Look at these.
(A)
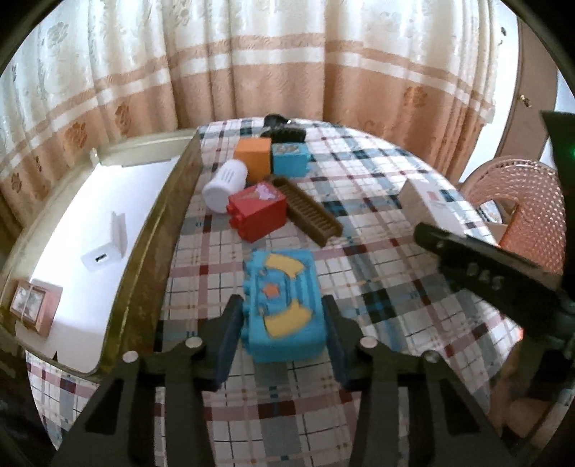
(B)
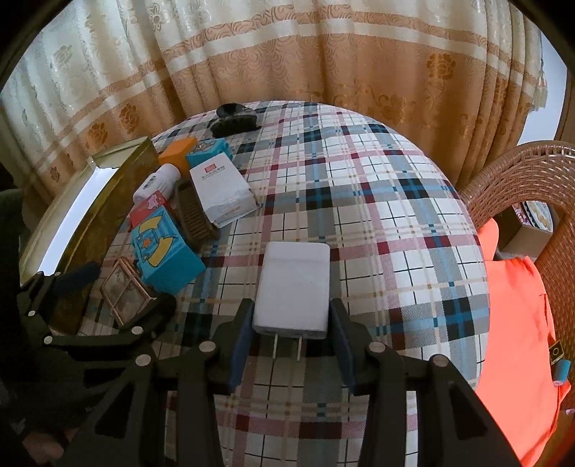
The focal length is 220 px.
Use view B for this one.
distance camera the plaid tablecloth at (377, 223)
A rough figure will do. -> 6 inches
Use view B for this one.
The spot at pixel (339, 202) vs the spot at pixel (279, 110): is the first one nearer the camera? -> yep
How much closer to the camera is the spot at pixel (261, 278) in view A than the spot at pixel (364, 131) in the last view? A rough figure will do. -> 4 inches
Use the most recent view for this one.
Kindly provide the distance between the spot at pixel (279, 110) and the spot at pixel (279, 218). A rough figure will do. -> 9 inches
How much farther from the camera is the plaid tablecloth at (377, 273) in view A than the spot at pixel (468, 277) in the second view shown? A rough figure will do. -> 2 inches
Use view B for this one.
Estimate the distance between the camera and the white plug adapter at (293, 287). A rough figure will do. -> 4 inches
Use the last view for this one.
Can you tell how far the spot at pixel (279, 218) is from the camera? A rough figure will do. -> 7 inches
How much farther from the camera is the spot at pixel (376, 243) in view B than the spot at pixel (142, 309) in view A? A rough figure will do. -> 1 inch
